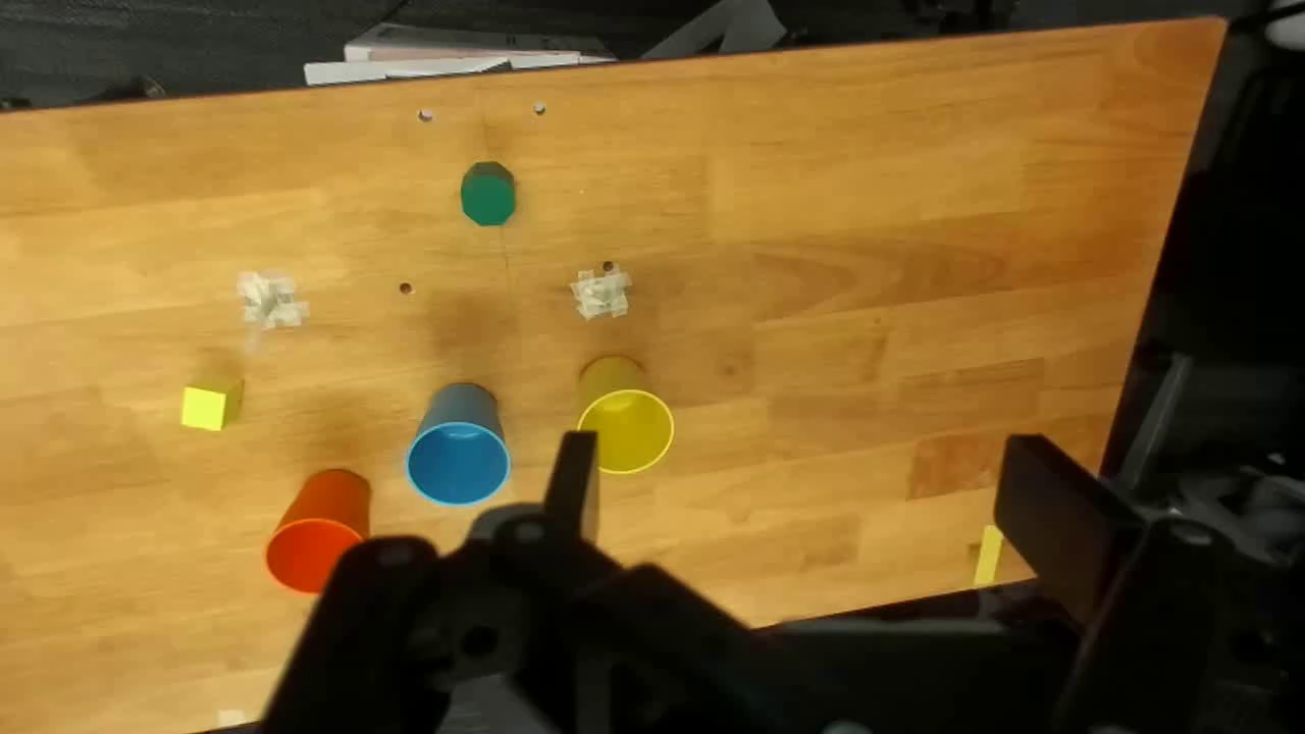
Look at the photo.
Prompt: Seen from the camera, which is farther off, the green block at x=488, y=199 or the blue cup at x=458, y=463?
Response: The blue cup

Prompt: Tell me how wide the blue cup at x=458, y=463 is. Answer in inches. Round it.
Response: About 3 in

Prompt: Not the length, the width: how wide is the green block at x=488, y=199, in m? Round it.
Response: About 0.04 m

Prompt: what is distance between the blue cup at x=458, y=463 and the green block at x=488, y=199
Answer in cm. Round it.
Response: About 22 cm

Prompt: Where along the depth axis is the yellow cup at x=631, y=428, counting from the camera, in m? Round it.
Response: About 0.63 m

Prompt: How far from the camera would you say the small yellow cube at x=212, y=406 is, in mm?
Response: About 572 mm

